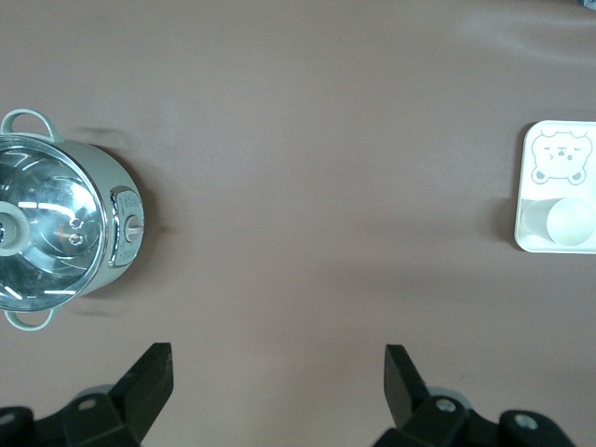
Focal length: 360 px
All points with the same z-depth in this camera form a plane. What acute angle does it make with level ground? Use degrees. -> about 6 degrees
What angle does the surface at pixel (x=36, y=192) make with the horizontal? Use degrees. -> about 30 degrees
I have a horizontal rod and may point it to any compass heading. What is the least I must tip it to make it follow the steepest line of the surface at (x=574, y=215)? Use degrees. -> about 18 degrees
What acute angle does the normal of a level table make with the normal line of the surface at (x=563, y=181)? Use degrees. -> about 1 degree
